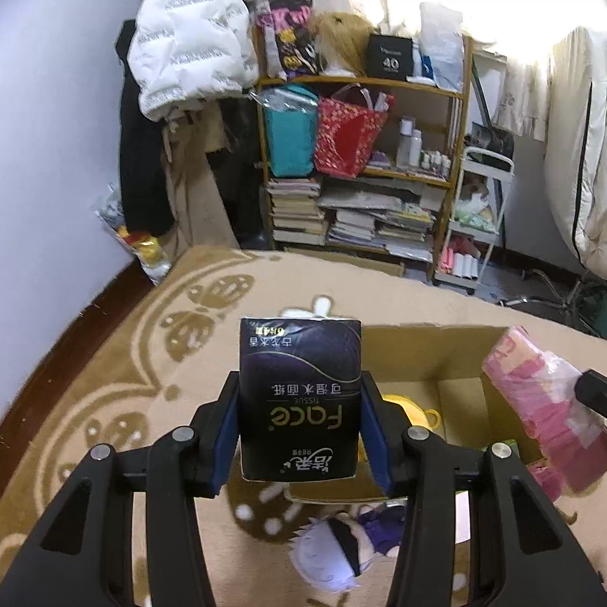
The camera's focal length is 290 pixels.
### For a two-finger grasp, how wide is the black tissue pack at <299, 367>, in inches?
1.8in

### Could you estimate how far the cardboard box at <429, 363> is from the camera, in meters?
0.290m

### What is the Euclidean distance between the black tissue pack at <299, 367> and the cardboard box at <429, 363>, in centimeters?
24.1cm

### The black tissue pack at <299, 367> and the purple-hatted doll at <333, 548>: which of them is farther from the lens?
The purple-hatted doll

